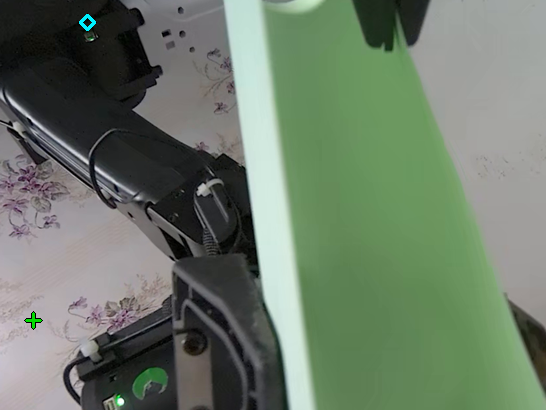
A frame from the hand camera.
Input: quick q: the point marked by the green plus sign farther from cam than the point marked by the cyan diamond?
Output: Yes.
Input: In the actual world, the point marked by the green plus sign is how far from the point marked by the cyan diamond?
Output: 41.5cm.
